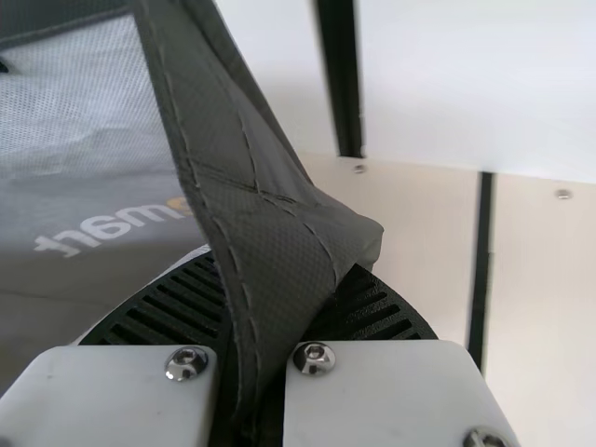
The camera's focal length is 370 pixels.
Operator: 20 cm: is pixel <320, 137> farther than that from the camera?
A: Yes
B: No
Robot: A
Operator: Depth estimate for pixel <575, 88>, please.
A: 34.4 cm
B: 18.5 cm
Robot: A
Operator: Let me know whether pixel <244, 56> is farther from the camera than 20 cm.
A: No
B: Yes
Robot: B
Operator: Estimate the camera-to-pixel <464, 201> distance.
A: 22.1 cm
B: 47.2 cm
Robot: B
